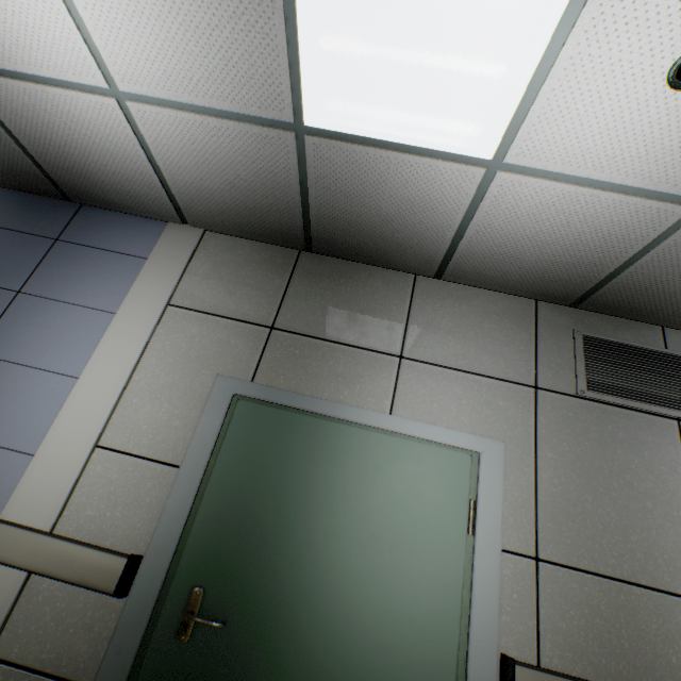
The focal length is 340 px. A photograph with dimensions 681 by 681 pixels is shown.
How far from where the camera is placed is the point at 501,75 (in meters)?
1.35

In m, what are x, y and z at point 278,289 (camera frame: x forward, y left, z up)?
(2.52, 0.46, 0.37)

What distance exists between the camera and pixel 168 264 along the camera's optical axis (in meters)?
2.54

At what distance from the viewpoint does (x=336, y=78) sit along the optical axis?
1496mm

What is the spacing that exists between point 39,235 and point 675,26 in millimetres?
3767

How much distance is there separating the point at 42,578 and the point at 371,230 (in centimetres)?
269

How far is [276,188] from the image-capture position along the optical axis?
214cm

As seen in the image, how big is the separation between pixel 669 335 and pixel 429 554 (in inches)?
92.1

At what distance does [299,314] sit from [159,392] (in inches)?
41.1

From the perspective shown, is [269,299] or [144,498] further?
[269,299]

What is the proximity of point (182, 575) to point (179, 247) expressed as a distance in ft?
7.05

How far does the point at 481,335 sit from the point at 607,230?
3.01 feet

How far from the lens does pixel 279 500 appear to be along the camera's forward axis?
194 cm

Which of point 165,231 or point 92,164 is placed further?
point 165,231

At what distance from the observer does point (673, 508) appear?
2002mm

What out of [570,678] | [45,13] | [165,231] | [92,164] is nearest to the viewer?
[45,13]

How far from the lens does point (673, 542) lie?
193 centimetres

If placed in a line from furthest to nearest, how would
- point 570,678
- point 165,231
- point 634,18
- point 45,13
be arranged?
1. point 165,231
2. point 570,678
3. point 45,13
4. point 634,18

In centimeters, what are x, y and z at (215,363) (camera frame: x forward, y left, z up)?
(227, 83, -15)

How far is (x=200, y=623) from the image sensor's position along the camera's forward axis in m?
1.70

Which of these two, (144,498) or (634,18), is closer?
(634,18)

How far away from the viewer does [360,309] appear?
8.13 ft

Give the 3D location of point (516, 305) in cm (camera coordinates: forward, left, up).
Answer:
(253, -131, 26)
